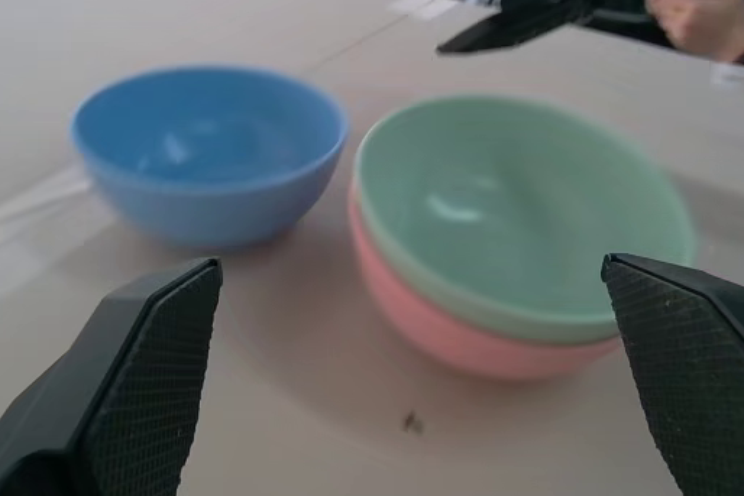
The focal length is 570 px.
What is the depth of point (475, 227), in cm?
30.9
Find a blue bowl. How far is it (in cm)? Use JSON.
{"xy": [212, 156], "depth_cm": 35.3}
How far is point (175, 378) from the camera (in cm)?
8.0
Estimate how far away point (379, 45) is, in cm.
56.5
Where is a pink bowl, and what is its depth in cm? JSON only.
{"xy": [453, 341], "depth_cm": 22.0}
